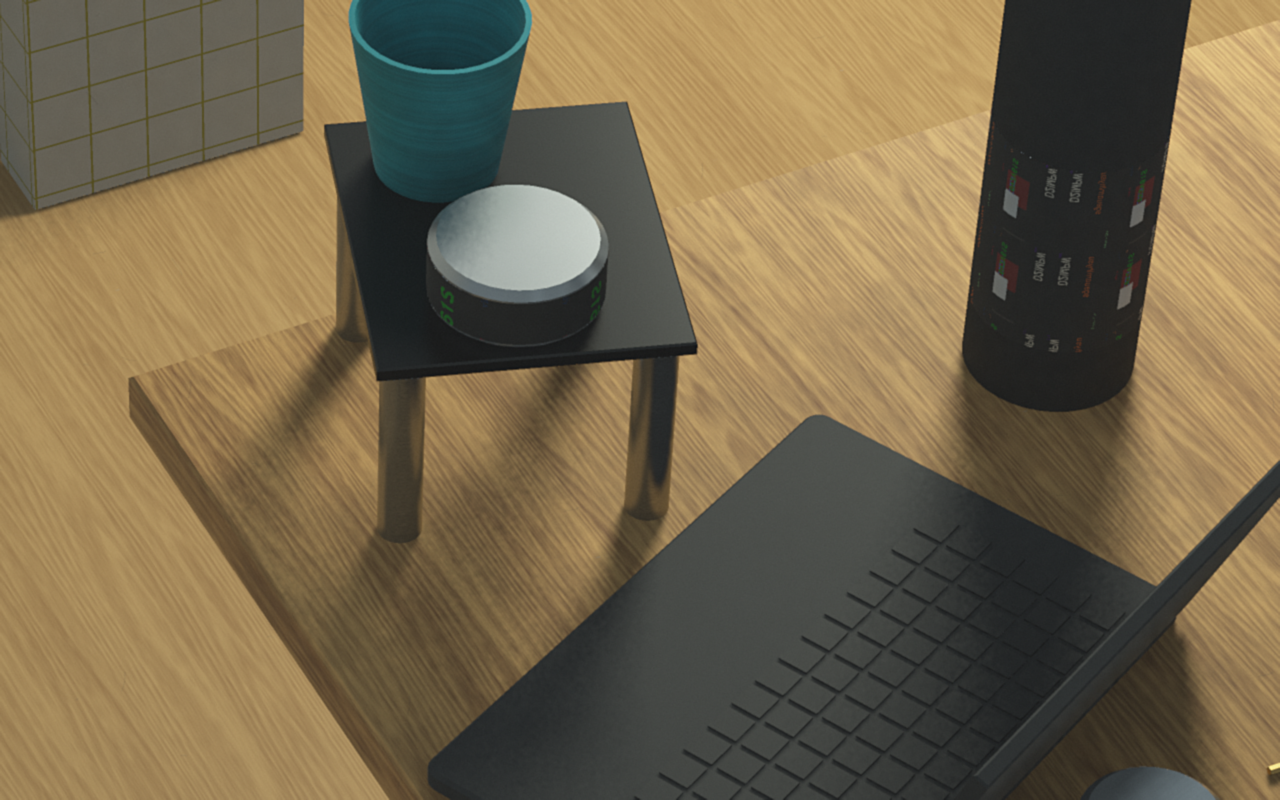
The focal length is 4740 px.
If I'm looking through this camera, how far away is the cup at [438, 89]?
2.23 metres
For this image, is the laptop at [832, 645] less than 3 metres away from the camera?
Yep
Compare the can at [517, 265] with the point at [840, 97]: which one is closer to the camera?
The can at [517, 265]
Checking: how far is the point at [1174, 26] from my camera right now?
2.24 metres
